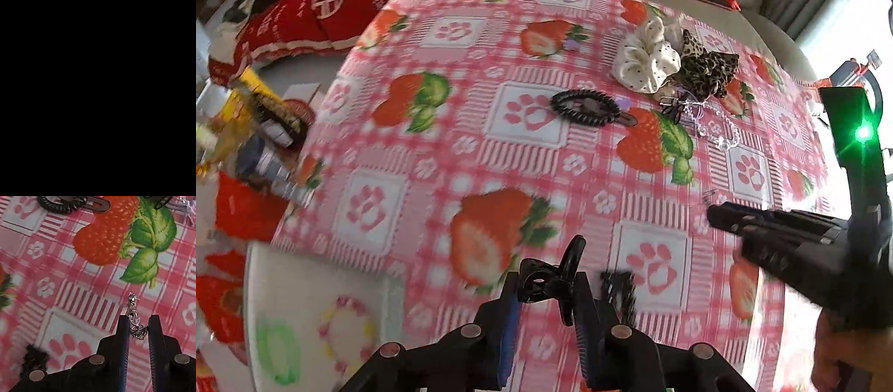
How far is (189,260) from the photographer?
14.1cm

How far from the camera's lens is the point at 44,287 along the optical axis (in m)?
0.18

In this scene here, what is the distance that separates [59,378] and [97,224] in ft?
0.46

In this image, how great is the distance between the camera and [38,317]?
179 mm

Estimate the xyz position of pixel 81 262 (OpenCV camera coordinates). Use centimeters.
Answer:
(-1.5, -2.7, 17.1)

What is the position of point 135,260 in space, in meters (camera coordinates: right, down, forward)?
(0.030, -0.027, 0.156)

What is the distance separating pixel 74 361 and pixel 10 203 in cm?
20.6

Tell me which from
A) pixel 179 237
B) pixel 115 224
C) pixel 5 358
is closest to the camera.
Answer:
pixel 179 237

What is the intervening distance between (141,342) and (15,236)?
0.572 feet

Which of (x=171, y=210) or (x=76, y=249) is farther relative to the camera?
(x=76, y=249)

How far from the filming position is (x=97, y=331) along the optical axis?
15.8 centimetres

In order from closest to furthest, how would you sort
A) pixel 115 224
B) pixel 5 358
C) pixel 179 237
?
pixel 179 237 → pixel 115 224 → pixel 5 358

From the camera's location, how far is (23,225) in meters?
0.20

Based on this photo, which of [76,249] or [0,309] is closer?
[76,249]

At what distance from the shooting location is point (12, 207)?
217 mm

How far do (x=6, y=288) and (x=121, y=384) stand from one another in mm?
171

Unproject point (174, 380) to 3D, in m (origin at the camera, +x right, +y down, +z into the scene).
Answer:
(0.029, 0.036, 0.069)

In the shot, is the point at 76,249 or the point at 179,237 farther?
the point at 76,249

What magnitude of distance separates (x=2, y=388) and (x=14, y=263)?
0.461ft

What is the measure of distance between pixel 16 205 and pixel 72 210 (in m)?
0.09

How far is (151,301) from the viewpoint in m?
0.15

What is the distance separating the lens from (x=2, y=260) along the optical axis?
0.673 feet

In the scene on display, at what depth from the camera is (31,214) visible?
0.660ft
